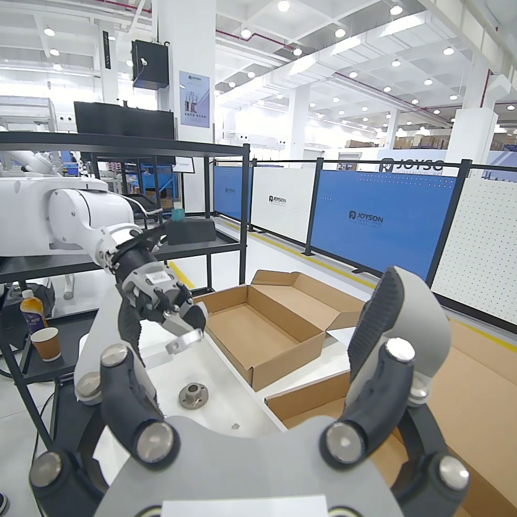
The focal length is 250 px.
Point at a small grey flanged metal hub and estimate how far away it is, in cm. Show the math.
Position in the image: (194, 393)
Edges: (178, 396), (208, 396)
Size in the image = 208 - 178 = 30 px
Physical size: about 5.3 cm
Depth = focal length * physical size / size in the image = 250 * 5.3 / 30 = 44.2 cm
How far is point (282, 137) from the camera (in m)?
5.912
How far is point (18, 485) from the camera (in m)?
0.902
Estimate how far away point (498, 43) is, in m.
2.850
